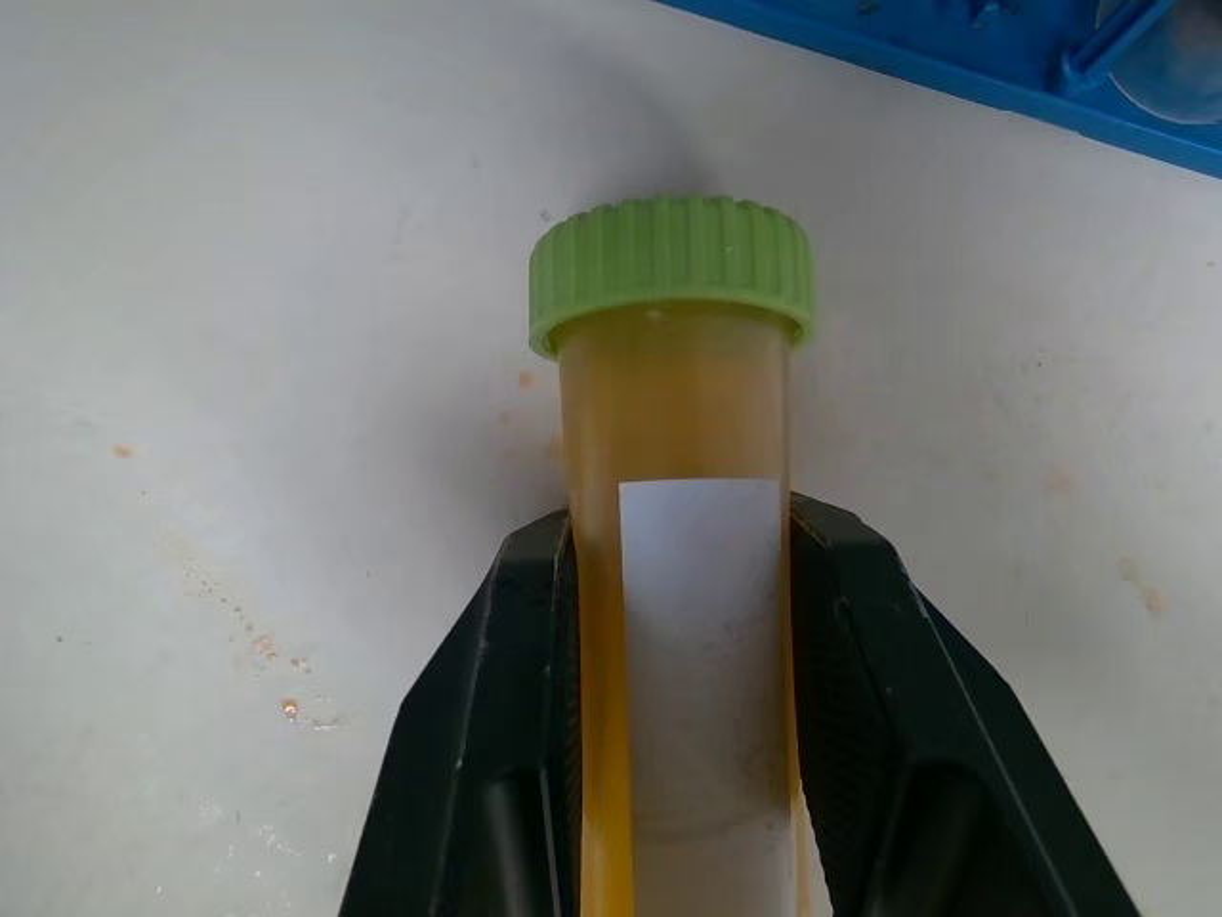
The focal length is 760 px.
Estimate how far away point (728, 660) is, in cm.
8.0
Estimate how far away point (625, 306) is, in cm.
8.2
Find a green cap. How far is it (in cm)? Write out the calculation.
Pixel: (715, 249)
Edge pixels: (529, 281), (810, 264)
Size in the image = √((810 - 529)² + (281 - 264)²) = 282 px
True size ≈ 3.2 cm
Distance = focal length × true size / size in the image = 760 × 3.2 / 282 = 8.6 cm
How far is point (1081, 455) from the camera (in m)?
0.116
